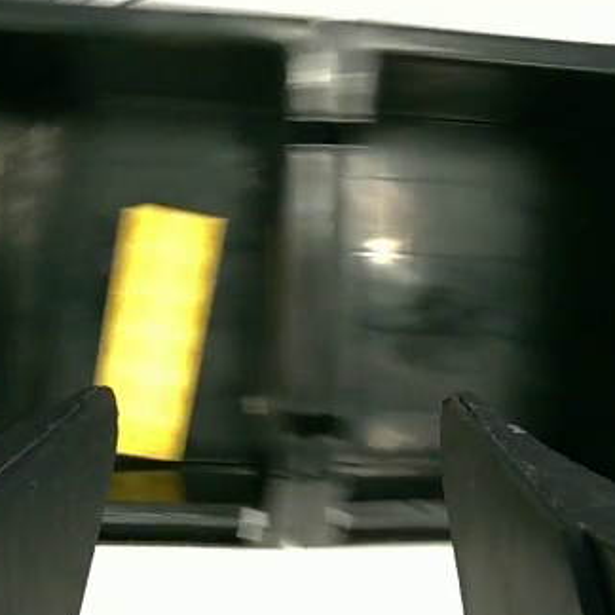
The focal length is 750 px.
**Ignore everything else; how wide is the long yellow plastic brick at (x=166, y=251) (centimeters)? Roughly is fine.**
4 cm

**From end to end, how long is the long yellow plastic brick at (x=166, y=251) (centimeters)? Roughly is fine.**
9 cm

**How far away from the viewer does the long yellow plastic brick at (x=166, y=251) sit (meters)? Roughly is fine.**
0.28 m

